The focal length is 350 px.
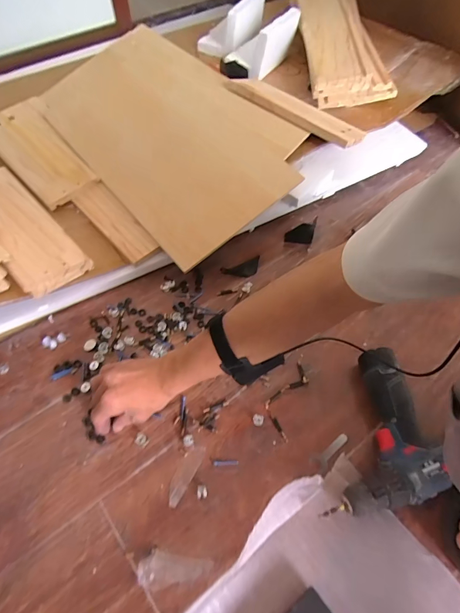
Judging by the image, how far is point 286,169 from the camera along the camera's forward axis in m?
0.678

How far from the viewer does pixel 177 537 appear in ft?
1.418

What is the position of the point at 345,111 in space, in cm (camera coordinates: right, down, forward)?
(25.0, -42.5, 79.0)

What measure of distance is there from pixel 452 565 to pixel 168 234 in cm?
61.8

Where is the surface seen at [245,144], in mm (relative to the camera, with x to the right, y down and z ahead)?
(31, -329, 725)

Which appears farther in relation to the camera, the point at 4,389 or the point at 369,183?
the point at 369,183

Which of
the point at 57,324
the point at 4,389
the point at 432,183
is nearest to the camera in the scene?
the point at 432,183

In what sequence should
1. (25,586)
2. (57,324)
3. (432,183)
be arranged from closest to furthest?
(432,183), (25,586), (57,324)

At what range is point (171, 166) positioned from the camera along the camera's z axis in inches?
28.07

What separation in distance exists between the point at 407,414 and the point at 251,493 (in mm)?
234

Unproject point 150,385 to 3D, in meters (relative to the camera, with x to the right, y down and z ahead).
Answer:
(-0.102, 0.101, 0.445)

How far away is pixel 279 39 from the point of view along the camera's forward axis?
0.797m

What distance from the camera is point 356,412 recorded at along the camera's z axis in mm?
523

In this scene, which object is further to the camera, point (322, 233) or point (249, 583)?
point (322, 233)

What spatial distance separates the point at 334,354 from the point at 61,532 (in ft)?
1.499

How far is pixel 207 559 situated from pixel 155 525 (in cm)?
7.7

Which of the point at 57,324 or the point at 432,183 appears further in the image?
the point at 57,324

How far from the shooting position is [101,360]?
564 mm

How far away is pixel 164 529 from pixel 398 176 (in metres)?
0.837

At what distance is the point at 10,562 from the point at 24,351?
11.72 inches

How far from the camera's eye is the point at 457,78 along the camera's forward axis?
821 millimetres

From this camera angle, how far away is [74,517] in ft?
1.448

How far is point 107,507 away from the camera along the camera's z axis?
17.65 inches
